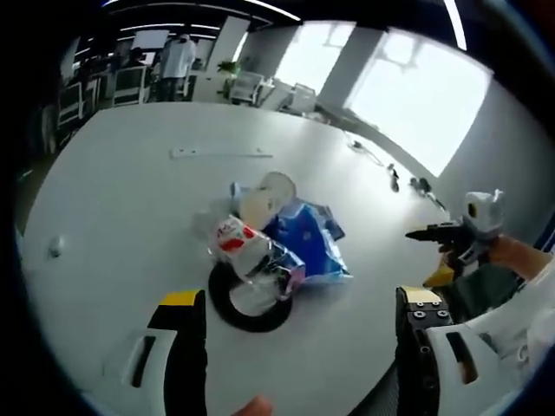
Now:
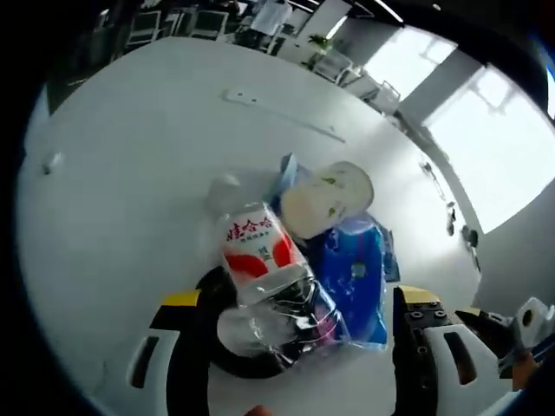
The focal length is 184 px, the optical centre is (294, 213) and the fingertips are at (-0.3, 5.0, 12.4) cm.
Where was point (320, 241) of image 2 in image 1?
[274, 228]
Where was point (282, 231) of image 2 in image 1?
[244, 226]
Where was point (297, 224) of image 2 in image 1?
[252, 221]
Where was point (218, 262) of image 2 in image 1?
[217, 260]
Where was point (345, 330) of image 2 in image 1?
[309, 272]
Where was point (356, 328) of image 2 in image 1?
[317, 268]
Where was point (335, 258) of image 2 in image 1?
[288, 235]
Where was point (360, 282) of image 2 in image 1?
[310, 242]
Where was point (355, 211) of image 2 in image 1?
[288, 200]
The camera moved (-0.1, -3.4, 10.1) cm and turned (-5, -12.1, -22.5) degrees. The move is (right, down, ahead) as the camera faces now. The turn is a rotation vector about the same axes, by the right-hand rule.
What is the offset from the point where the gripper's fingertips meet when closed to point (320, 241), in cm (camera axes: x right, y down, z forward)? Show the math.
In image 1: (274, 228)
Lens distortion: small
Without the rotation = (274, 228) rotated by (5, 12.1, 22.5) degrees = (311, 211)
Parallax in y = 211 - 241 = -30 px
Pixels from centre = 211 - 213 = -2 px
Depth = (focal length · move down - pixels from centre · move ahead) / parallax = (184 · (-3.4) - (-2) · 10.1) / (-30) = (-625.6 - (-20.2)) / (-30) = -605.4 / (-30) = 20.2 cm
Right of the camera = (x - centre x) · depth / focal length = (320 - 294) · 20.2 / 184 = 2.9 cm
Down from the camera = (y - centre y) · depth / focal length = (241 - 213) · 20.2 / 184 = 3.1 cm
Offset = (right, down, depth) - fingertips = (2.9, 3.1, 20.2) - (-0.3, 5.0, 12.4) = (3.2, -1.9, 7.8) cm
Between the fingers? no
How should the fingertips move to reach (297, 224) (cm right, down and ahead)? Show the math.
In image 1: (252, 221)
Lens distortion: small
Without the rotation = (252, 221) rotated by (5, 12.1, 22.5) degrees = (294, 196)
Parallax in y = 196 - 224 = -28 px
Pixels from centre = 196 - 213 = -17 px
Depth = (focal length · move down - pixels from centre · move ahead) / parallax = (184 · (-3.4) - (-17) · 10.1) / (-28) = (-625.6 - (-171.7)) / (-28) = -453.9 / (-28) = 16.2 cm
Right of the camera = (x - centre x) · depth / focal length = (297 - 294) · 16.2 / 184 = 0.3 cm
Down from the camera = (y - centre y) · depth / focal length = (224 - 213) · 16.2 / 184 = 1.0 cm
Offset = (right, down, depth) - fingertips = (0.3, 1.0, 16.2) - (-0.3, 5.0, 12.4) = (0.6, -4.0, 3.8) cm
Between the fingers? no
